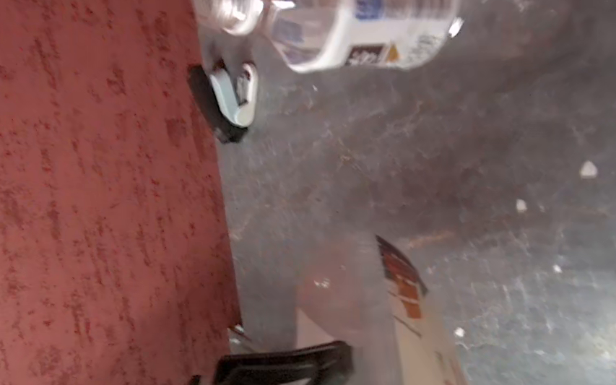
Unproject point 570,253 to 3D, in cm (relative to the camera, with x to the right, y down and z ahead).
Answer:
(16.3, 3.7, 31.2)

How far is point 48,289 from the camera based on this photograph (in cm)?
62.5

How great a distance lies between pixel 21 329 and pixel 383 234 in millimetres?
487

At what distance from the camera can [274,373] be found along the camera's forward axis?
211 mm

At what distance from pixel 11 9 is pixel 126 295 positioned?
14.90 inches

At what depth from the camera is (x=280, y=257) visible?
0.605 meters

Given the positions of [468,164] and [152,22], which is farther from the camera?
[152,22]

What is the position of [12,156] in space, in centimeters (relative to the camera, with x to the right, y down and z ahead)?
(-37.7, -4.2, 60.1)

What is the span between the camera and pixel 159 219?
0.714 m

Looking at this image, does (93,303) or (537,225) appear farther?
(93,303)

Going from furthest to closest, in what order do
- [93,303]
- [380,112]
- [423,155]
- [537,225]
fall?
1. [93,303]
2. [380,112]
3. [423,155]
4. [537,225]

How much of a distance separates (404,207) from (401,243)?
0.102 ft

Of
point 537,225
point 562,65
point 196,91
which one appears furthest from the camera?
point 196,91

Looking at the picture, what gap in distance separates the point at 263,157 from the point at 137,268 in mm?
261

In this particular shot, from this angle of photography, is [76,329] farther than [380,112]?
Yes

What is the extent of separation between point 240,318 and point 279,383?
602 millimetres

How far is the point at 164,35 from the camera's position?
717 mm

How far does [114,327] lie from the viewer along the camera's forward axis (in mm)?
676

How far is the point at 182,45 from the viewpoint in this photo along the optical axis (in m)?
0.734

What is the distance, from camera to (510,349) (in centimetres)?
35.6

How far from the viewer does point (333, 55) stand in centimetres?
20.8

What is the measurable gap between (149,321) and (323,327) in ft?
1.821

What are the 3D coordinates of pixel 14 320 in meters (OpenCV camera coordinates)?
(-0.381, 0.154, 0.602)
